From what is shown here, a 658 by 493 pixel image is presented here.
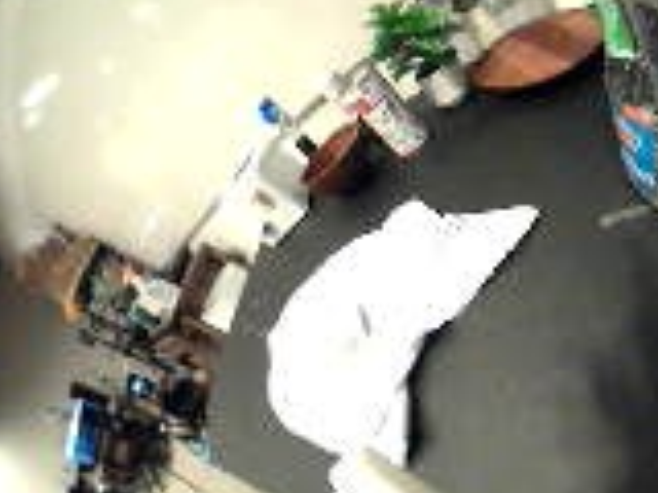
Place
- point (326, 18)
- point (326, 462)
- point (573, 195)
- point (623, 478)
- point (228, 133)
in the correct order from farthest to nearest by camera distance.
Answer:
point (228, 133) → point (326, 18) → point (326, 462) → point (573, 195) → point (623, 478)

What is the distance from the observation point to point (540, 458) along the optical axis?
0.17 metres

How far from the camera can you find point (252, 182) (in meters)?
0.76

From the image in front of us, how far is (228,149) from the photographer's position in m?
1.14

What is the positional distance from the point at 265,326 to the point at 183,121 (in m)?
0.83

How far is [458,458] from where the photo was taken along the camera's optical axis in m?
0.22

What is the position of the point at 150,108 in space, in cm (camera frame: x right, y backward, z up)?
(-67.8, -105.8, 49.5)

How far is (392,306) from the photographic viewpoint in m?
0.33

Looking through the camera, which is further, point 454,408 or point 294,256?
point 294,256

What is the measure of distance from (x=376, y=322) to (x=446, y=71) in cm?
45.6

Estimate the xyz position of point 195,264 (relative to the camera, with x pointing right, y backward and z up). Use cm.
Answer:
(-65.8, -152.8, -8.3)

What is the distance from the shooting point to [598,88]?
0.974ft

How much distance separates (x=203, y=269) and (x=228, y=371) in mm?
934

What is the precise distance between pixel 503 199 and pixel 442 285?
137 mm

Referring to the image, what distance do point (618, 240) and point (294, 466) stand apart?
0.48 meters

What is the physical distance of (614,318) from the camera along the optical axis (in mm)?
175

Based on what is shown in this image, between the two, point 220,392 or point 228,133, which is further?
point 228,133

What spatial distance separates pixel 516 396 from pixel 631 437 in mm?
102

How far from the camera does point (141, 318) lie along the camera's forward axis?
1674 mm

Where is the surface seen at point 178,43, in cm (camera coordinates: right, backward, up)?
(-48.7, -83.1, 60.2)

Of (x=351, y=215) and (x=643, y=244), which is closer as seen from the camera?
(x=643, y=244)

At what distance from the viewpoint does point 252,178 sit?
2.473 feet

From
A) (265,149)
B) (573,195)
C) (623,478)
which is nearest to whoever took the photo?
(623,478)
